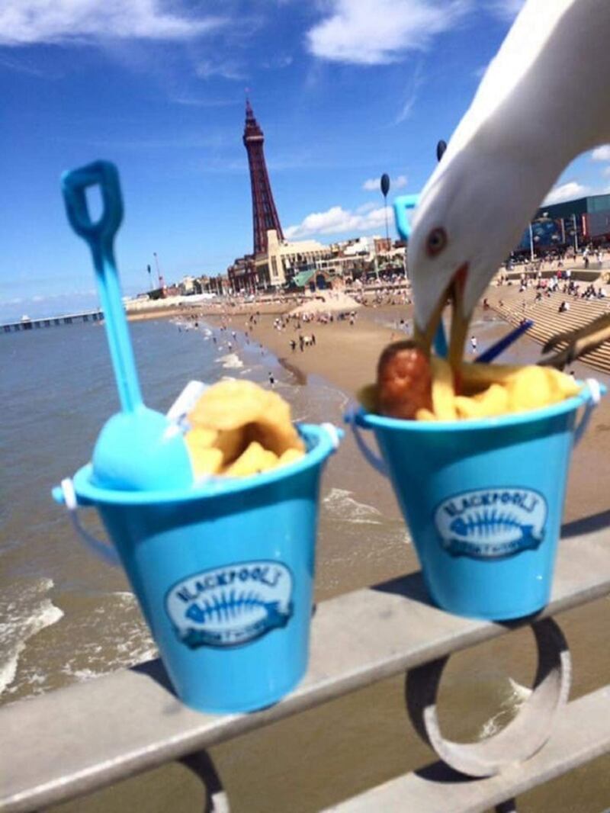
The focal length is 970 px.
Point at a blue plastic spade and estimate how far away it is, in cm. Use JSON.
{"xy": [137, 424], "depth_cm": 54.1}
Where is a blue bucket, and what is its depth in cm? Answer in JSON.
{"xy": [223, 576], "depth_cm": 55.5}
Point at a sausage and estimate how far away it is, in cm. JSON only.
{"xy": [403, 380], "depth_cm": 59.6}
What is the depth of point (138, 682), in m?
0.613
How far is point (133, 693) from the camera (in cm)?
60.0
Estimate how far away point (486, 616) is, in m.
0.640
